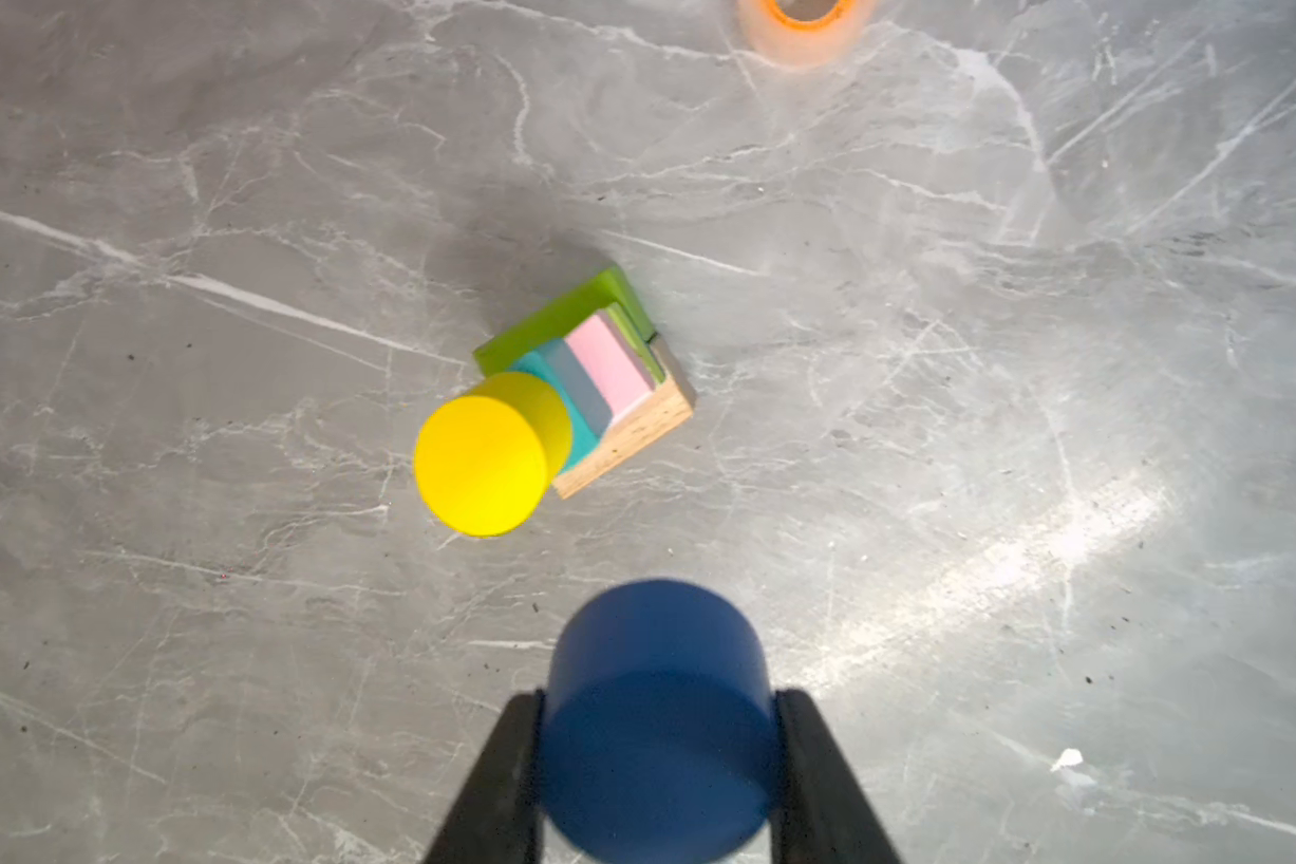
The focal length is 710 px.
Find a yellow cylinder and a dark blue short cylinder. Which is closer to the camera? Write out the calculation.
Yellow cylinder: at (498, 434), depth ~ 15.4 cm
Dark blue short cylinder: at (659, 755), depth ~ 8.2 cm
Compare the depths: 8.2 < 15.4
Answer: dark blue short cylinder
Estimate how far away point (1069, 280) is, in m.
0.27
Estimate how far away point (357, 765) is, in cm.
32.1
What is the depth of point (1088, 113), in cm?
26.6
